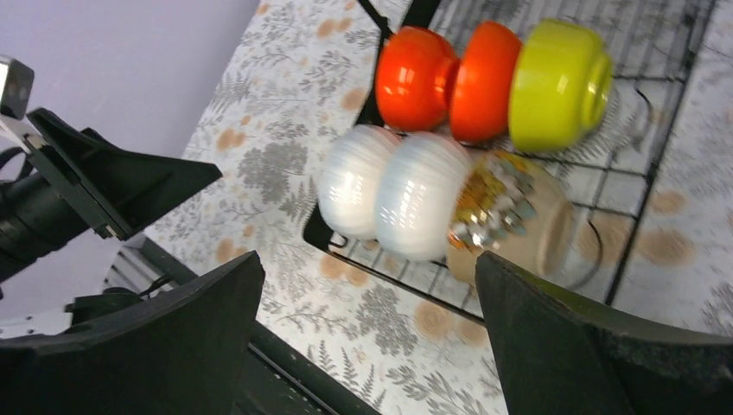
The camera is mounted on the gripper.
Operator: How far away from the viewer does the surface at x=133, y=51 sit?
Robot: Estimated at 26.8 in.
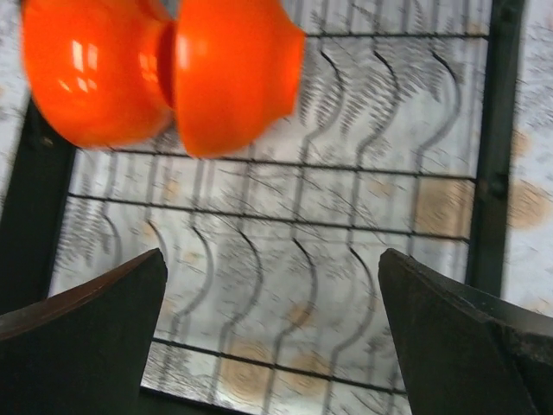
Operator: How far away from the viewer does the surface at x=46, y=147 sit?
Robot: Estimated at 9.9 in.
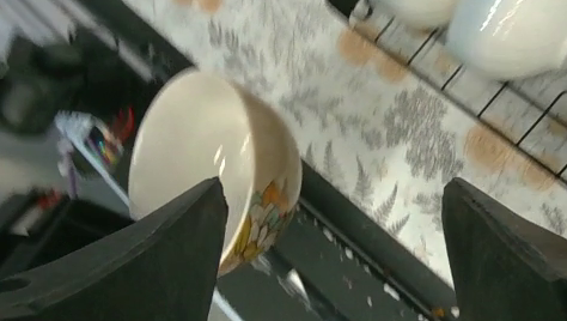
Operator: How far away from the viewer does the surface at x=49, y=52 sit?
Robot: Estimated at 18.4 in.
